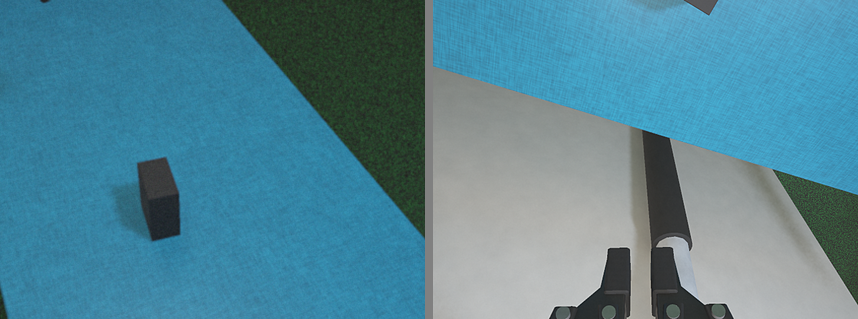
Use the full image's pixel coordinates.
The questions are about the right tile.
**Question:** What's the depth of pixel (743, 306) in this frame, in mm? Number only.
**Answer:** 656

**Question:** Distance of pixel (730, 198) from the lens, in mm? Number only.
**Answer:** 974

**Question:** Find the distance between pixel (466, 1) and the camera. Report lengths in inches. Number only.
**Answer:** 15.4

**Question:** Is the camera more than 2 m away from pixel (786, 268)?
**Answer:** no

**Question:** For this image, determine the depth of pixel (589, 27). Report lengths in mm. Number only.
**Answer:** 417

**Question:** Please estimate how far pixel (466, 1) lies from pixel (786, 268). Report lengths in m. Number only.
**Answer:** 0.874

